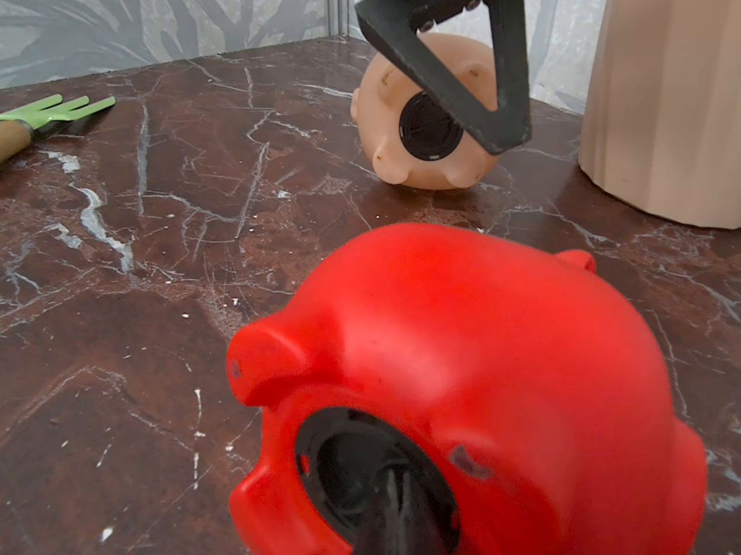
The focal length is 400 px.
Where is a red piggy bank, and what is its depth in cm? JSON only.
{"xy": [455, 343], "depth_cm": 7.8}
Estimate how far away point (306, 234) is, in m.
0.276
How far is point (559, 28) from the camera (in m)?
0.491
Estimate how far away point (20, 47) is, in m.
0.480
